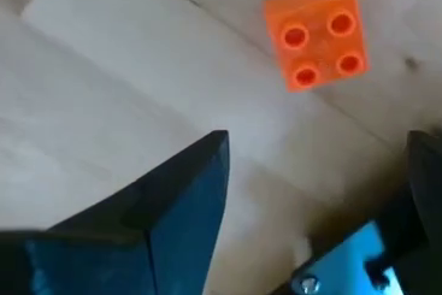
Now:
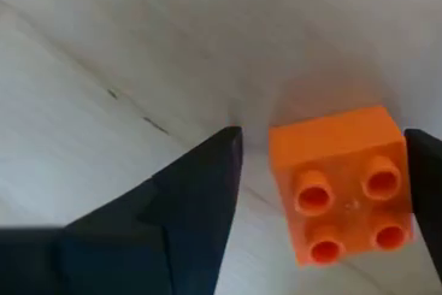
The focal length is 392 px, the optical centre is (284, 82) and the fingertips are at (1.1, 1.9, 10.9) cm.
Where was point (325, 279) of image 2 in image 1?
[315, 119]
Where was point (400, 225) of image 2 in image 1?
[356, 55]
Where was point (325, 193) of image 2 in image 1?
[302, 32]
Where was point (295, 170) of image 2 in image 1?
[281, 20]
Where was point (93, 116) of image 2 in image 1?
out of view
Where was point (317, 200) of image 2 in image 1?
[297, 39]
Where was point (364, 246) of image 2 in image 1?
[332, 72]
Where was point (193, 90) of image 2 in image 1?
out of view
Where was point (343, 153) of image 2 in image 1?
[313, 5]
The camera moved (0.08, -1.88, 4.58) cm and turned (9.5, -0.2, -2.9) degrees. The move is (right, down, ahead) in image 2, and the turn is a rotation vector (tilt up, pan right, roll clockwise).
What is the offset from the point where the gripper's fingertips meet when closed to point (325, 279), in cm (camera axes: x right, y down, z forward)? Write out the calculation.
In image 1: (315, 119)
Lens distortion: small
Corrected for the turn = (315, 119) rotated by (-9.5, 0.2, 2.9) degrees = (314, 188)
Parallax in y = 188 - 279 = -91 px
Pixels from centre = 188 - 82 = 106 px
Depth = (focal length × move down - pixels from centre × move ahead) / parallax = (392 × (-1.88) - 106 × 4.58) / (-91) = (-736.96 - 485.48) / (-91) = -1222.44 / (-91) = 13.4 cm
Right of the camera = (x - centre x) × depth / focal length = (325 - 284) × 13.4 / 392 = 1.4 cm
Down from the camera = (y - centre y) × depth / focal length = (279 - 82) × 13.4 / 392 = 6.7 cm
From the fingertips = (right, down, depth) - fingertips = (1.4, 6.7, 13.4) - (1.1, 1.9, 10.9) = (0.3, 4.8, 2.5) cm
If I closed now, would that point be between the fingertips? no
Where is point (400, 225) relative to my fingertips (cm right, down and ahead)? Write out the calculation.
In image 1: (356, 55)
Lens distortion: small
Corrected for the turn = (356, 55) rotated by (-9.5, 0.2, 2.9) degrees = (357, 124)
Parallax in y = 124 - 225 = -101 px
Pixels from centre = 124 - 82 = 42 px
Depth = (focal length × move down - pixels from centre × move ahead) / parallax = (392 × (-1.88) - 42 × 4.58) / (-101) = (-736.96 - 192.36) / (-101) = -929.32 / (-101) = 9.2 cm
Right of the camera = (x - centre x) × depth / focal length = (400 - 284) × 9.2 / 392 = 2.7 cm
Down from the camera = (y - centre y) × depth / focal length = (225 - 82) × 9.2 / 392 = 3.4 cm
From the fingertips = (right, down, depth) - fingertips = (2.7, 3.4, 9.2) - (1.1, 1.9, 10.9) = (1.6, 1.5, -1.7) cm
If I closed now, would that point be between the fingertips? yes
